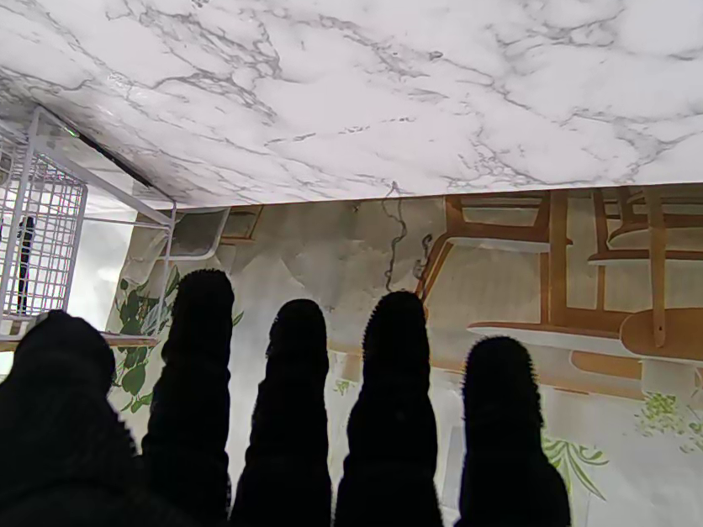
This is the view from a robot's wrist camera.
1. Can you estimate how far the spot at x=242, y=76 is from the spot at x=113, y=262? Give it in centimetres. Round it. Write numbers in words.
Ninety-two centimetres
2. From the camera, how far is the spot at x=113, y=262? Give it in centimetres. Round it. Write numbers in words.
One hundred two centimetres
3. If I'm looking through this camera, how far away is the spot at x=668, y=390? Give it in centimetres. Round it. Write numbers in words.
Fifty-one centimetres
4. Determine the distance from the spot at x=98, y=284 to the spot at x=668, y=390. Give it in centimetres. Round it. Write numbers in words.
One hundred five centimetres
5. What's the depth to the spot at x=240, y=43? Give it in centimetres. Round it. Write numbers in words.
Twenty-three centimetres
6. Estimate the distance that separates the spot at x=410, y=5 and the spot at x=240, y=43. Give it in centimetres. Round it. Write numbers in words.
Eight centimetres
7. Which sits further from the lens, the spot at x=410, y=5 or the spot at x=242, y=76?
The spot at x=242, y=76
